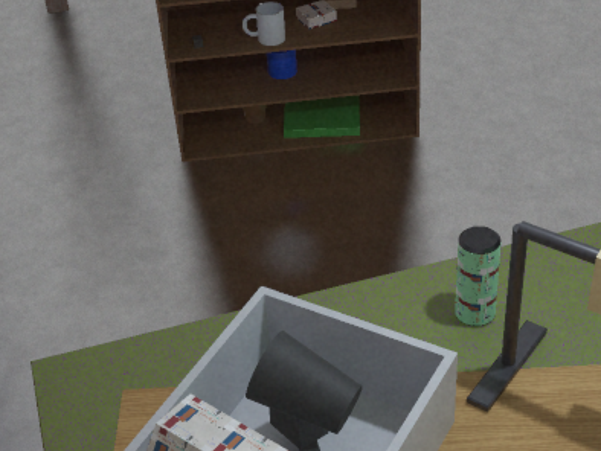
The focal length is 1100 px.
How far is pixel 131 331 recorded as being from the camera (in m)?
2.44

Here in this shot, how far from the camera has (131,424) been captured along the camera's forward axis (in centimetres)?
134.5

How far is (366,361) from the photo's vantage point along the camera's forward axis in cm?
131.4

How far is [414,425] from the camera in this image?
1.16m

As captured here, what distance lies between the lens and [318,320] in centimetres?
131.4

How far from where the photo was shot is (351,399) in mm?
1187

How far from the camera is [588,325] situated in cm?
142.8
